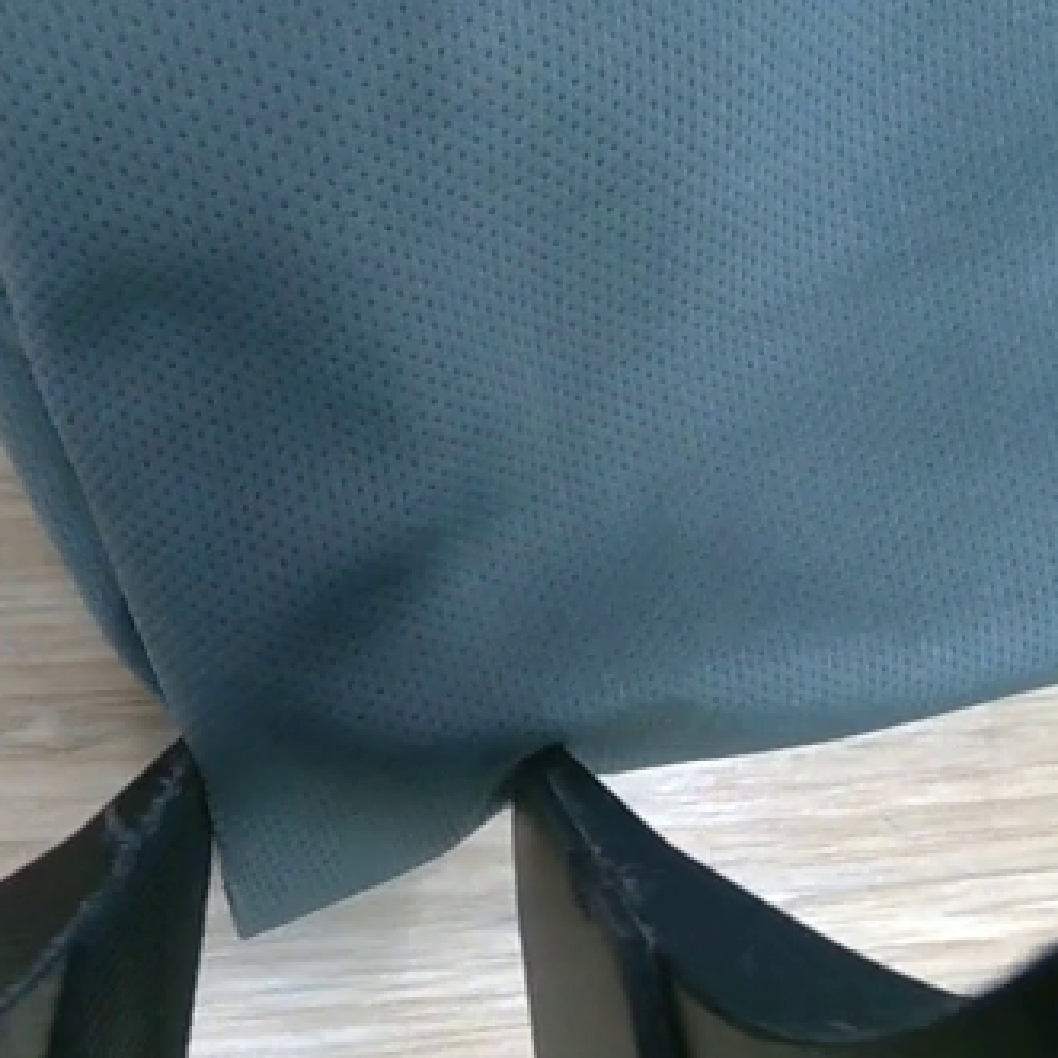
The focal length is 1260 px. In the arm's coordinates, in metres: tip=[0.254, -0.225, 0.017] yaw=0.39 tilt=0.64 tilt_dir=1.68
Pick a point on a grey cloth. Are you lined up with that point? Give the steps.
Grey cloth: at (634, 311)
Where the gripper would land if it went straight down: (371, 777)
Error right in the picture ≈ 0.022 m
Error up in the picture ≈ 0.055 m
Picture right, in the arm's axes = (cos(yaw), sin(yaw)) = (cos(0.39), sin(0.39)) = (0.925, 0.380)
Picture up, in the arm's axes = (-sin(yaw), cos(yaw)) = (-0.380, 0.925)
Move = error right * picture right + error up * picture up = 0.022 * (0.925, 0.380) + 0.055 * (-0.380, 0.925) = (-0.001, 0.059) m
Target = tip + move = (0.254, -0.225) + (-0.001, 0.059) = (0.253, -0.166) m
Length of the move = sqrt((-0.001)^2 + 0.059^2) = 0.059 m
Lined up (within 0.02 m)? 0.059 >= 0.02, so no
